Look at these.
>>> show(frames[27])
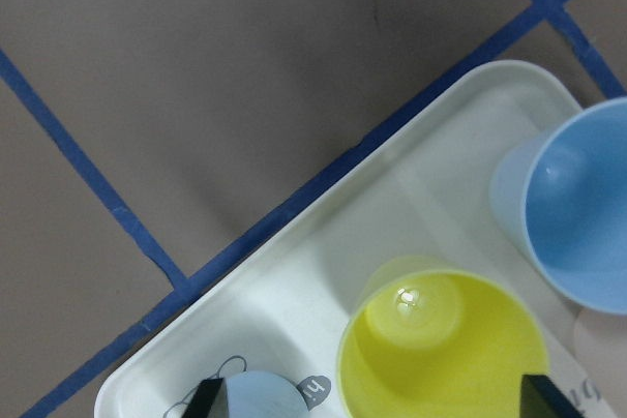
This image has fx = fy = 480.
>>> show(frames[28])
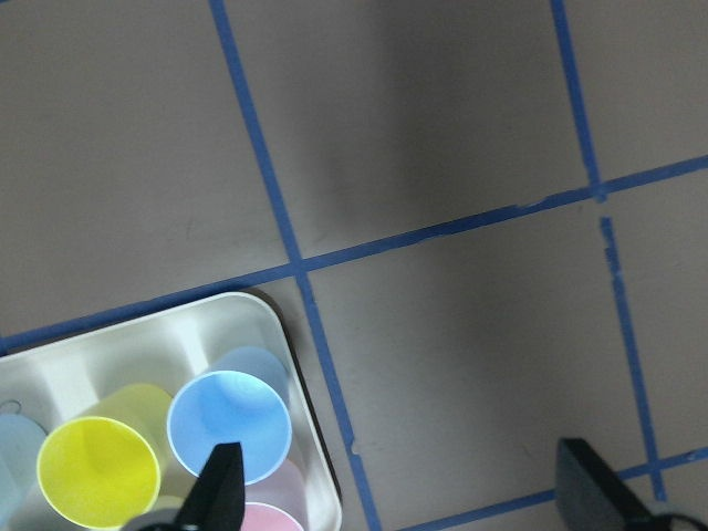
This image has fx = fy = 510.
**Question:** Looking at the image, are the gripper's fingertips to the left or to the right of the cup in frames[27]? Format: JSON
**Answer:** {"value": "left"}

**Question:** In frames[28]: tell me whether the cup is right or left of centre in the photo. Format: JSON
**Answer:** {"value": "left"}

